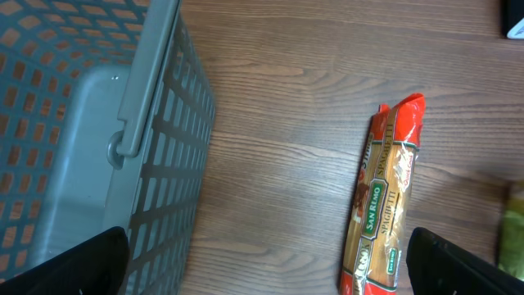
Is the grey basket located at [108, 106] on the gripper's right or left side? From the hand's current position, the grey basket located at [108, 106] is to the left.
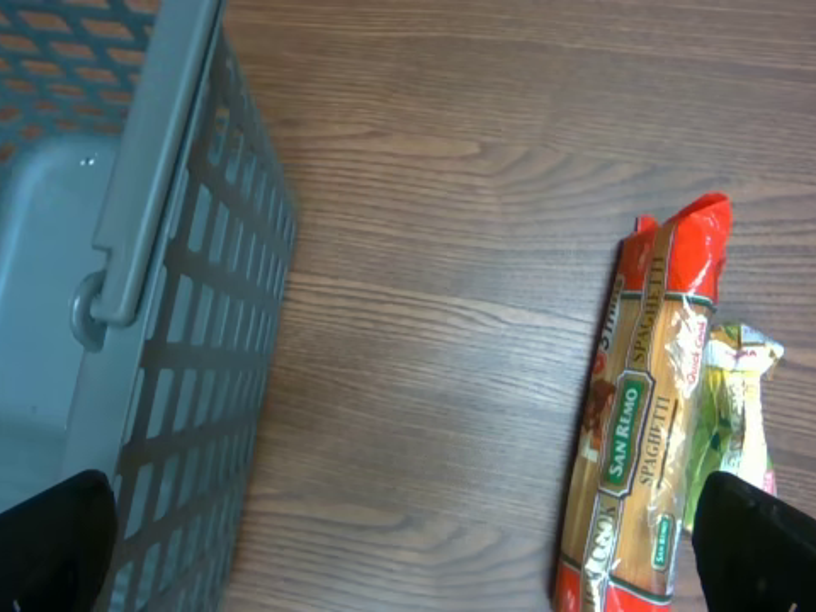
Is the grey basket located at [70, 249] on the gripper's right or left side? From the hand's current position, the grey basket located at [70, 249] is to the left.
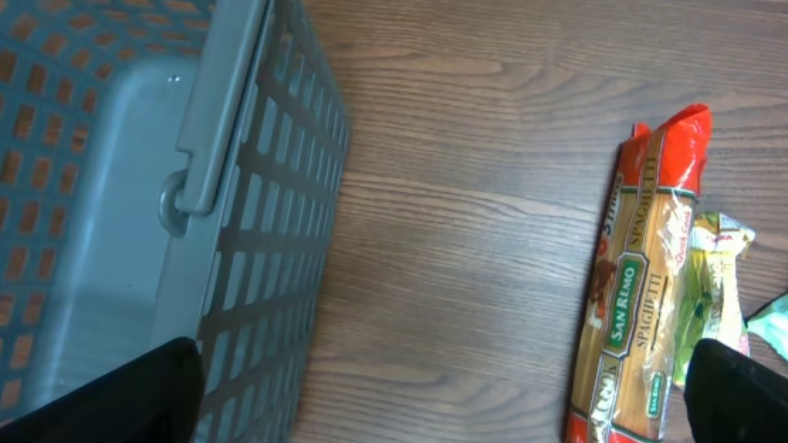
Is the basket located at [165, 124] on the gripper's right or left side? From the hand's current position, the basket located at [165, 124] is to the left.
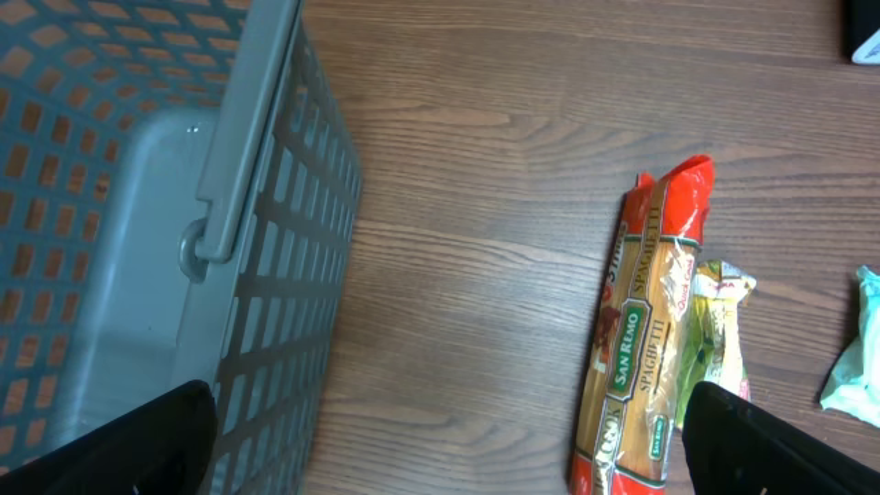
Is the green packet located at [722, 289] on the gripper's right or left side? From the hand's current position, the green packet located at [722, 289] is to the right.
